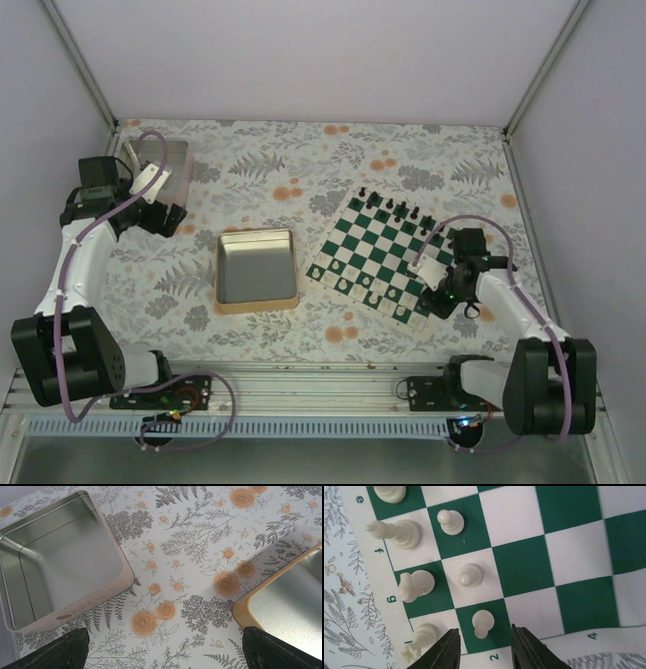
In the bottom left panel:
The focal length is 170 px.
Is the gold-rimmed tin at (243, 604) or the pinkish tray at (114, 589) nearer my end effector? gold-rimmed tin
